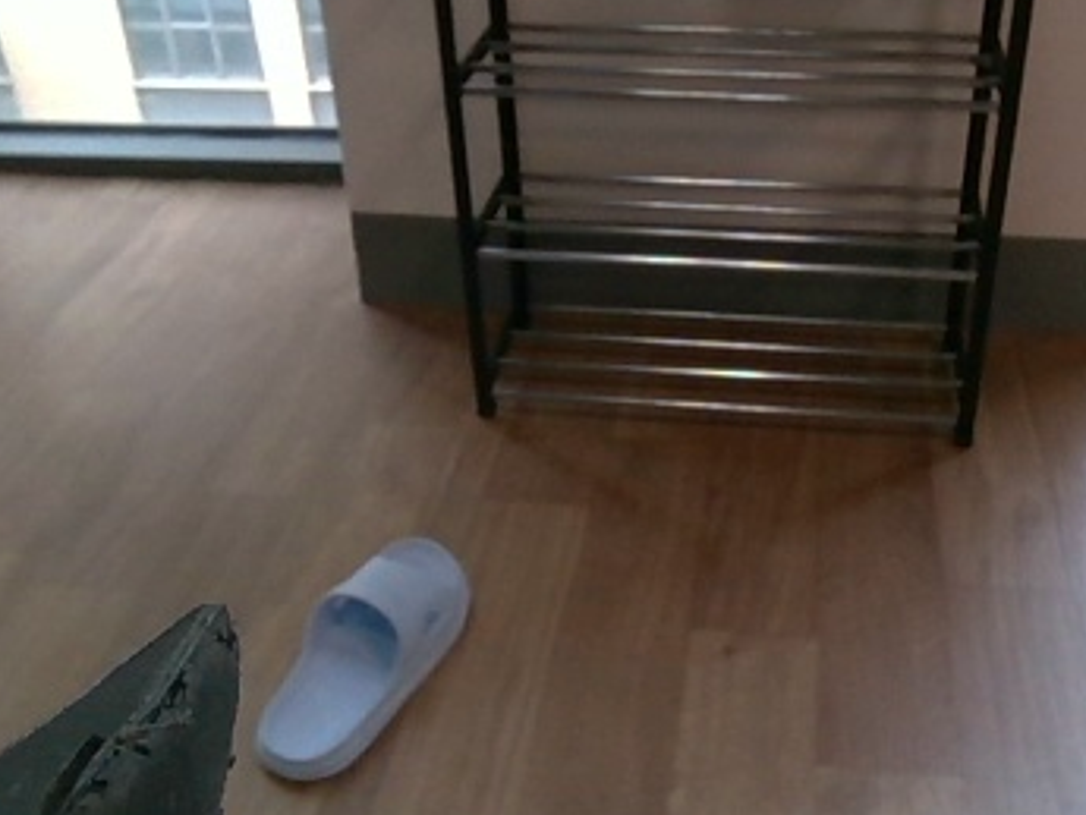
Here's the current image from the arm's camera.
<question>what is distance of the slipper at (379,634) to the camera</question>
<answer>Estimated at 896 mm.</answer>
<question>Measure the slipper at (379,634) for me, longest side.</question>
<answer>I'd guess 195 mm.</answer>
